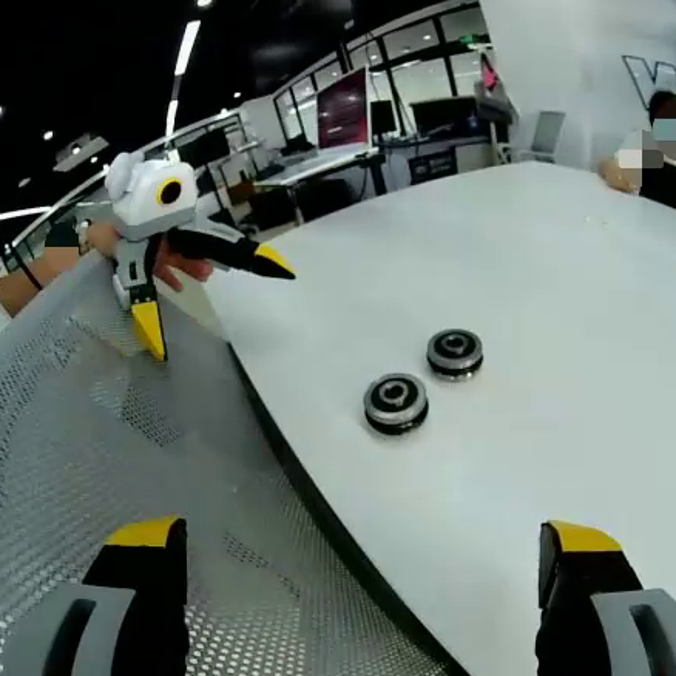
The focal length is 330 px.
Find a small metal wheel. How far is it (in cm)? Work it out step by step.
Location: (397, 408)
Edge pixels: (365, 404), (428, 404)
Size in the image = 428 - 365 = 63 px
Actual size ≈ 4.1 cm
Depth = focal length × actual size / size in the image = 330 × 4.1 / 63 = 21.5 cm
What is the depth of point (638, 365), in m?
0.203
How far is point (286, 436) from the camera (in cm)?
22.8
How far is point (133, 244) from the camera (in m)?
0.218
